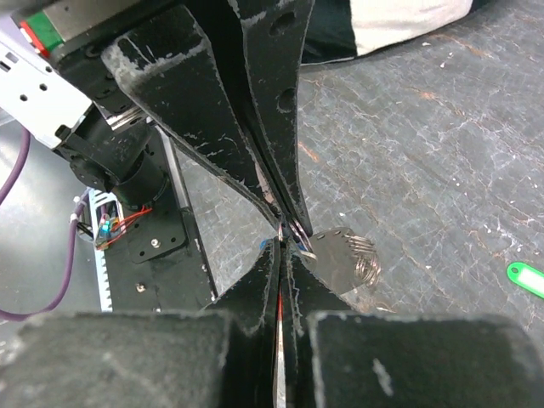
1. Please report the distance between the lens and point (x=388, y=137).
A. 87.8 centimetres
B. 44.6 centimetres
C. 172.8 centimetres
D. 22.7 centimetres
B. 44.6 centimetres
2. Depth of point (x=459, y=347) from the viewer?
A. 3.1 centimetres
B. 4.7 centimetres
A. 3.1 centimetres
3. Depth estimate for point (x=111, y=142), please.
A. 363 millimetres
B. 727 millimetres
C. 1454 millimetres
A. 363 millimetres
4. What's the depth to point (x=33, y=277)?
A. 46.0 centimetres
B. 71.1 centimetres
A. 46.0 centimetres
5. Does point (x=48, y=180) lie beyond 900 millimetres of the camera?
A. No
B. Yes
A. No
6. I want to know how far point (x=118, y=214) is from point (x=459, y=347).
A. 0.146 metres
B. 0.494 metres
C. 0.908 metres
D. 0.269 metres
B. 0.494 metres
